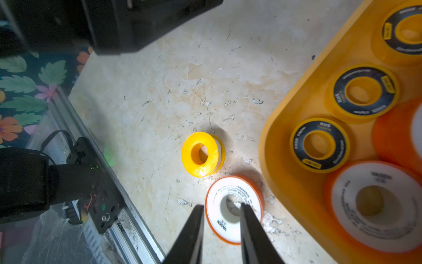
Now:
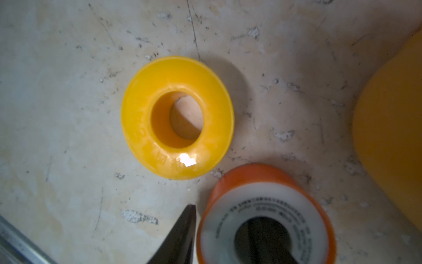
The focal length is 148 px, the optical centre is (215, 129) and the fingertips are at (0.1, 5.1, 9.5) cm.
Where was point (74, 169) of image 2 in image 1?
[160, 177]
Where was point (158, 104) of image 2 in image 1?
[193, 148]
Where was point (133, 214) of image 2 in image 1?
[182, 200]
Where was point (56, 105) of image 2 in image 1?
[158, 149]
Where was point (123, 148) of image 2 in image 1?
[180, 167]
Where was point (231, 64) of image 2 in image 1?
[223, 130]
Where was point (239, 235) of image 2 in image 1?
[222, 202]
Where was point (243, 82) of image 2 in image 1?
[228, 137]
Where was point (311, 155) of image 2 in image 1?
[261, 171]
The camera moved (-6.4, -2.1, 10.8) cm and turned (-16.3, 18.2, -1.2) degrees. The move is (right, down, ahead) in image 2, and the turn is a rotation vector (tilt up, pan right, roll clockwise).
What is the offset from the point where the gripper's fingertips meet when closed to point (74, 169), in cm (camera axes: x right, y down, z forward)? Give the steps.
In image 1: (160, 177)
Lens distortion: small, but non-square pixels can throw off triangulation
Depth by eye ≈ 10.6 cm
Right of the camera ≈ -10.2 cm
Down from the camera ≈ 2.7 cm
Offset = (right, down, depth) - fingertips = (-10.2, 2.7, 10.6) - (0.1, 5.1, 9.5) = (-10.3, -2.4, 1.1) cm
Would the fingertips close on that exact spot? no
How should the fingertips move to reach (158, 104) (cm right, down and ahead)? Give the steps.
In image 1: (193, 148)
Lens distortion: small
Corrected for the turn = (193, 148) rotated by (16.3, -18.2, 1.2) degrees = (140, 104)
Shift in x = 140 - 158 = -18 px
Pixels from centre = 140 - 215 = -75 px
Depth = (focal length * move right - pixels from centre * move ahead) / shift = (148 * (-6.4) - (-75) * 10.8) / (-18) = (-947.2 - (-810)) / (-18) = -137.2 / (-18) = 7.6 cm
Right of the camera = (x - centre x) * depth / focal length = (158 - 215) * 7.6 / 148 = -2.9 cm
Down from the camera = (y - centre y) * depth / focal length = (104 - 129) * 7.6 / 148 = -1.3 cm
Offset = (right, down, depth) - fingertips = (-2.9, -1.3, 7.6) - (0.1, 5.1, 9.5) = (-3.0, -6.4, -1.9) cm
Would the fingertips close on that exact spot? no
